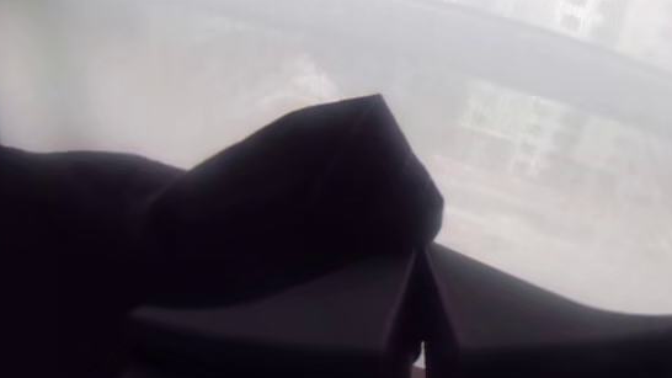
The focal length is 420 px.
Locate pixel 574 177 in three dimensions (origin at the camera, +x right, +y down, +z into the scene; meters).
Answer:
(0.246, -0.007, 0.390)

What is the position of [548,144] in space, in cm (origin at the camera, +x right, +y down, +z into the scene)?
(21.3, -4.2, 38.7)

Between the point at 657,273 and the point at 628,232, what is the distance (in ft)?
0.262

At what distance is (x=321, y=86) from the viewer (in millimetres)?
472

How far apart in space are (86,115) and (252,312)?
2.742 ft

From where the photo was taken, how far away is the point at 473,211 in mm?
466

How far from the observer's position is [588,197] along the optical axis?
1.286 ft

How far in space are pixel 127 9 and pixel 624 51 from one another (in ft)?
2.119

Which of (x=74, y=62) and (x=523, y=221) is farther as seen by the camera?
(x=74, y=62)

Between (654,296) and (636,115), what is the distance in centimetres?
24.8

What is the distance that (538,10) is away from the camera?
1.061 feet

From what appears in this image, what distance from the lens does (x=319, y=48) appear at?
17.62 inches

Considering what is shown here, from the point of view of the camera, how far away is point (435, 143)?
1.468 feet

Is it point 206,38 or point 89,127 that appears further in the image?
point 89,127

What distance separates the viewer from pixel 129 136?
683 millimetres

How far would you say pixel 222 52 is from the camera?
50.6cm

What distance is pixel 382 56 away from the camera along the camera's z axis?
41.9cm

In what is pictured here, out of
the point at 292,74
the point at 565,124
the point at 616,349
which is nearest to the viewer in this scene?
the point at 616,349

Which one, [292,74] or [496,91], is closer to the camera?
[496,91]

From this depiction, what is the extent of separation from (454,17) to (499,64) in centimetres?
6.3

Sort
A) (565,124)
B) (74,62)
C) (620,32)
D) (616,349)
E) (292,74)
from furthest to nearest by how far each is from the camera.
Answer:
1. (74,62)
2. (292,74)
3. (565,124)
4. (620,32)
5. (616,349)

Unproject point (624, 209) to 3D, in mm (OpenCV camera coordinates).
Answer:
(305, 30, 378)

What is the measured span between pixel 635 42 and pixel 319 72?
1.093 ft
